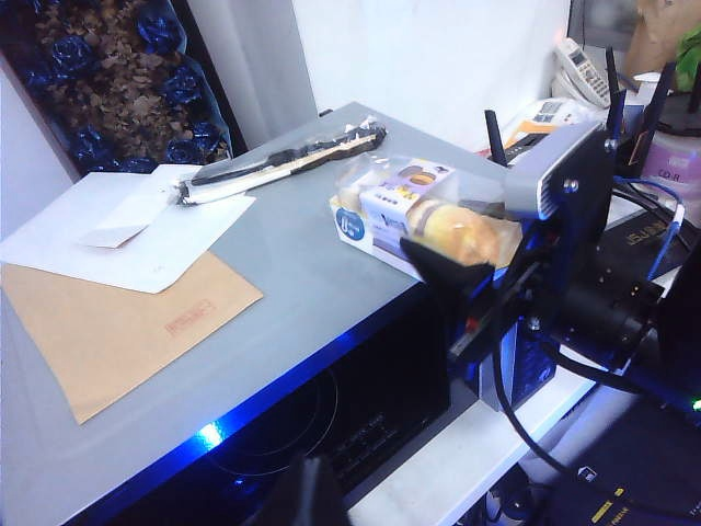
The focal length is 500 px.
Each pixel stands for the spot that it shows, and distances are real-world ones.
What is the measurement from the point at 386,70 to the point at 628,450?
68.0cm

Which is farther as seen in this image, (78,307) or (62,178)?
(62,178)

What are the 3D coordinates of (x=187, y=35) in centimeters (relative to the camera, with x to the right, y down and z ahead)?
(-21.6, -28.8, 62.9)

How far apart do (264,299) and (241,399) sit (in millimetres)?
84

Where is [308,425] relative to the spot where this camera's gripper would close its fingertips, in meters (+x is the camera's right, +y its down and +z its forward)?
(-0.046, 0.135, 0.437)

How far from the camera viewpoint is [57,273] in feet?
1.415

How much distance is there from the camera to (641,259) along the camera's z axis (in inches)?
25.76

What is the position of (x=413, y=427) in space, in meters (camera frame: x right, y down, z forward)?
(0.056, 0.169, 0.516)

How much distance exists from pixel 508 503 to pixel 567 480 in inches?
5.91

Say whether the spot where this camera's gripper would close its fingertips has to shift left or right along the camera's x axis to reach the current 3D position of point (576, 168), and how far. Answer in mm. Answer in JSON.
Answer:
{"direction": "right", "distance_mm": 111}

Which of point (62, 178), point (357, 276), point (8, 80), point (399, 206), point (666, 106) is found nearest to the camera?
point (399, 206)

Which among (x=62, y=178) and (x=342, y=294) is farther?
(x=62, y=178)

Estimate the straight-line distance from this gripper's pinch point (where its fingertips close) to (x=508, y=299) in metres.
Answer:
0.217

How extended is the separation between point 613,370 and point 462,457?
0.291m

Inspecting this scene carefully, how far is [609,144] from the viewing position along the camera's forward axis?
25.3 cm

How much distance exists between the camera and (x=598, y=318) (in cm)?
27.6

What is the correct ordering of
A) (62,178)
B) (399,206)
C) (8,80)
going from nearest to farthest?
(399,206)
(8,80)
(62,178)

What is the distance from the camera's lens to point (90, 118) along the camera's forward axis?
59.9 centimetres

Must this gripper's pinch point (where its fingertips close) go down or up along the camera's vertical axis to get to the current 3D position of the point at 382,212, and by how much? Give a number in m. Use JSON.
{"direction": "up", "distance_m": 0.074}

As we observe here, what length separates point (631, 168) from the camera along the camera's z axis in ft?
2.546

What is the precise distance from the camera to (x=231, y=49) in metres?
0.786

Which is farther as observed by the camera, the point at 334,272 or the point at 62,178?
the point at 62,178

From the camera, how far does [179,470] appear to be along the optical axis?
0.308 meters

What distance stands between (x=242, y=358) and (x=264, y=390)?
0.030 metres

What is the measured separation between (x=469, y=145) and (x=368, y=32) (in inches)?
13.68

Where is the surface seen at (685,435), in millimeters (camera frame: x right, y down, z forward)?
(494, 260, 757)

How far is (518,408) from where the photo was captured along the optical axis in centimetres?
56.1
